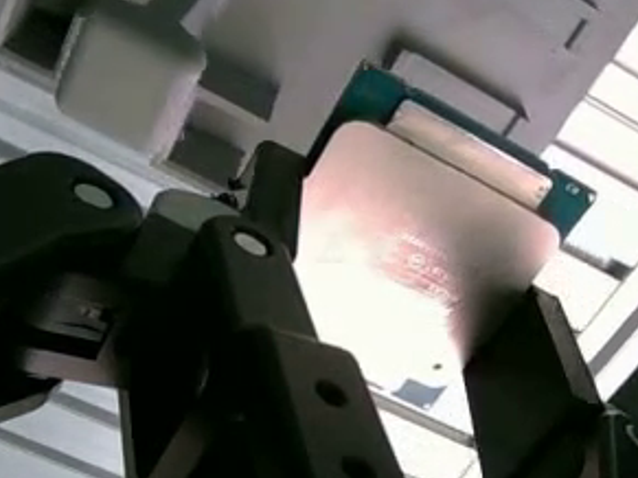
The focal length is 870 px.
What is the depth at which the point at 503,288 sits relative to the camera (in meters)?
0.147

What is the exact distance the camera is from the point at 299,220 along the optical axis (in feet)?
0.431

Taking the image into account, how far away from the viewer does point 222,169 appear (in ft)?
1.155

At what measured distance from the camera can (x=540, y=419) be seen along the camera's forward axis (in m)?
0.129

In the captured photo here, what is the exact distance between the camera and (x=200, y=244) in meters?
0.109

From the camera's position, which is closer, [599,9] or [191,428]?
[191,428]

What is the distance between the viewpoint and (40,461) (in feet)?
1.538

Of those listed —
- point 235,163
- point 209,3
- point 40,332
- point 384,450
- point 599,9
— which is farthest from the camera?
point 235,163

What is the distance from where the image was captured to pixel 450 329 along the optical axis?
152 mm

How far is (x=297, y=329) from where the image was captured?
97 millimetres

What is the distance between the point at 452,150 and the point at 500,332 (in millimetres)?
35

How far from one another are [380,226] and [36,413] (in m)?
0.361

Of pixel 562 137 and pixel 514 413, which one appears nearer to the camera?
pixel 514 413

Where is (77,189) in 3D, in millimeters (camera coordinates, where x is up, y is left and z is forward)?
(6, 29, 106)

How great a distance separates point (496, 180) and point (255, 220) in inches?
1.60

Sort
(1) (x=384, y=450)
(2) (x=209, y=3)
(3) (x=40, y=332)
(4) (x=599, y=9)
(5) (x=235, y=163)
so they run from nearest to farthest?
1. (1) (x=384, y=450)
2. (3) (x=40, y=332)
3. (2) (x=209, y=3)
4. (4) (x=599, y=9)
5. (5) (x=235, y=163)

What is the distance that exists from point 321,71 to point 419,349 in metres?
0.218

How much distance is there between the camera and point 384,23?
0.343 m

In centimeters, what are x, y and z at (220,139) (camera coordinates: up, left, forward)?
(4.1, 4.1, 36.8)

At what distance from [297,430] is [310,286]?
0.230ft

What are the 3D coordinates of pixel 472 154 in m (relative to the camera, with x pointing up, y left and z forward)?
(0.013, -0.024, 0.139)

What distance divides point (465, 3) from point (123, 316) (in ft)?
0.864

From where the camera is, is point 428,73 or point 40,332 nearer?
point 40,332
